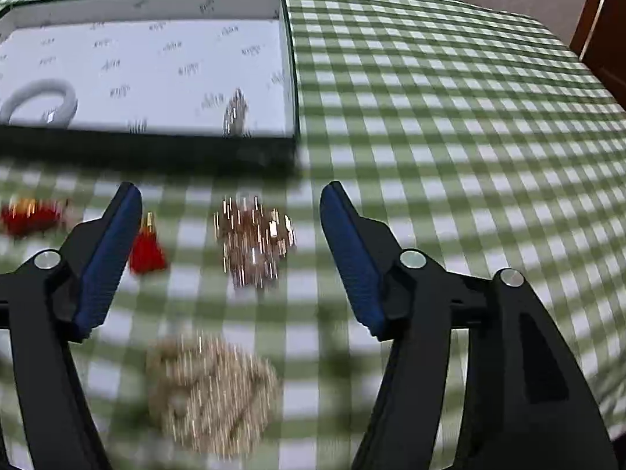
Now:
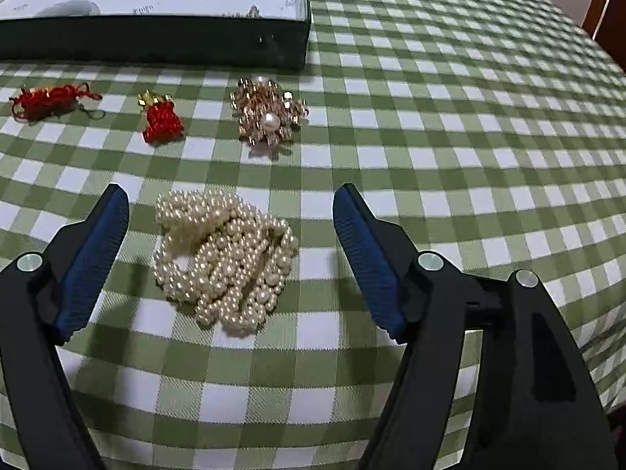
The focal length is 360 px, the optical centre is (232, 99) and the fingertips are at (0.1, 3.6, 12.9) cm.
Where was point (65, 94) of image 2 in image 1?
[46, 213]
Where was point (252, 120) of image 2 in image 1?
[236, 257]
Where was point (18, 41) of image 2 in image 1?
out of view
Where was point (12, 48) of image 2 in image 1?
out of view
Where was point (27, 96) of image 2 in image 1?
[8, 213]
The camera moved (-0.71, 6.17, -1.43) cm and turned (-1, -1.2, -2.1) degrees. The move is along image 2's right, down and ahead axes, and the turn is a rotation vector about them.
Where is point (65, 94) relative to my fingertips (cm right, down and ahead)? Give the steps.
Match in image 1: (46, 213)
Lens distortion: too large to triangulate
Depth by eye ≈ 19.6 cm
Right of the camera ≈ -9.8 cm
Down from the camera ≈ -0.3 cm
Offset = (right, down, depth) − fingertips = (-9.8, -0.3, 19.6) − (0.1, 3.6, 12.9) = (-9.9, -3.9, 6.7) cm
Is that point where the fingertips would close? no
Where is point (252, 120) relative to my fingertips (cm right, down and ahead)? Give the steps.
Match in image 1: (236, 257)
Lens distortion: small
Corrected for the turn = (236, 257) rotated by (1, 1.2, 2.1) degrees = (238, 250)
Parallax in y = 250 − 120 = 130 px
Pixels from centre = 250 − 99 = 151 px
Depth = (focal length × move down − pixels from centre × move ahead) ÷ parallax = (360 × 6.17 − 151 × (-1.43)) ÷ 130 = (2221.2 − (-215.93)) ÷ 130 = 2437.13 ÷ 130 = 18.7 cm
Right of the camera = (x − centre x) × depth ÷ focal length = (252 − 232) × 18.7 ÷ 360 = 1.0 cm
Down from the camera = (y − centre y) × depth ÷ focal length = (120 − 99) × 18.7 ÷ 360 = 1.1 cm
Offset = (right, down, depth) − fingertips = (1.0, 1.1, 18.7) − (0.1, 3.6, 12.9) = (0.9, -2.5, 5.8) cm
Is that point where the fingertips would close? no
